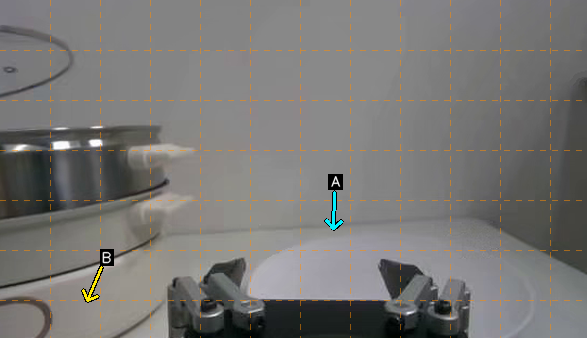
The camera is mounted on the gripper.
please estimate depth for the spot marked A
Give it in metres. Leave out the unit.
0.733

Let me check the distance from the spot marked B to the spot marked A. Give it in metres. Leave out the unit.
0.486

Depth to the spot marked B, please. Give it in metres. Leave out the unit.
0.339

